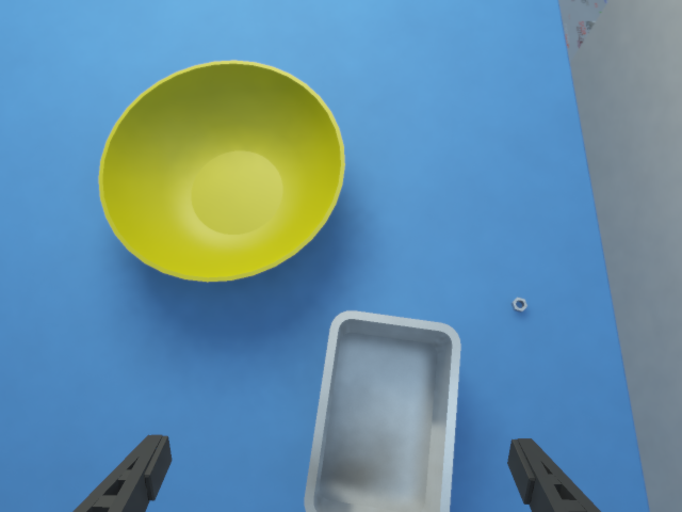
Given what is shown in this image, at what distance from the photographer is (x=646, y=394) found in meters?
0.87

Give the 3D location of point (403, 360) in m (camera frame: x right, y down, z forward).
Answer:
(0.046, 0.077, 0.361)

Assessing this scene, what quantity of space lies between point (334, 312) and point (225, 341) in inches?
3.38

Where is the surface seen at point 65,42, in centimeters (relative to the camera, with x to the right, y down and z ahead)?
(-26.1, -20.3, 46.1)

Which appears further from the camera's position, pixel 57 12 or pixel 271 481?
pixel 57 12

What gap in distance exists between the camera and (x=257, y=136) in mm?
416

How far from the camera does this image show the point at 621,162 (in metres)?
0.94

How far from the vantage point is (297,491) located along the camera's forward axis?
33.8cm

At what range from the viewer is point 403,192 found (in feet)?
1.33

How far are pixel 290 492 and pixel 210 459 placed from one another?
0.201 feet

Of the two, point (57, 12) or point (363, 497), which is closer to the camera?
point (363, 497)

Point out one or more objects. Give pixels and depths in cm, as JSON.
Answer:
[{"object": "nut", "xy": [522, 302], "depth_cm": 37.2}, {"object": "bowl", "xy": [222, 171], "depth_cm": 41.1}, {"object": "bin", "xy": [385, 416], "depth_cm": 34.9}]

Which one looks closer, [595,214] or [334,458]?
[334,458]

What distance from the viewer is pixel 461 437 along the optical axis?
1.136 ft

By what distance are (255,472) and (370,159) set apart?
260mm

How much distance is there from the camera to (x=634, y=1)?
0.90m

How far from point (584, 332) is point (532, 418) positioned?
3.05 inches

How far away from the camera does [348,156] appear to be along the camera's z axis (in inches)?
16.43
